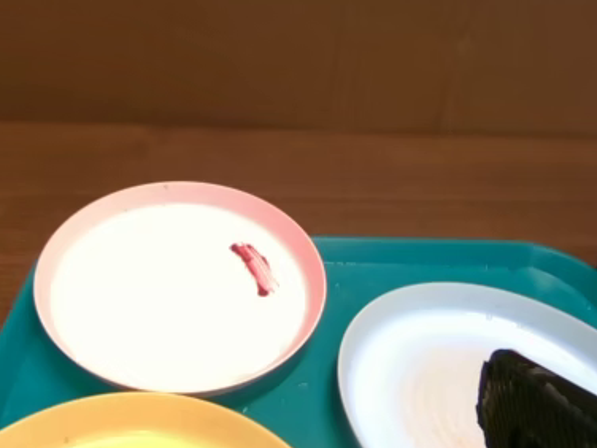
Is the yellow-green plate at <130, 432> down or up from the white plate at <424, 334>, going by the image? down
Sideways direction to move the gripper toward the white plate at <424, 334>? right
Which side of the yellow-green plate at <130, 432> are the jaws on in the picture, left or right? right
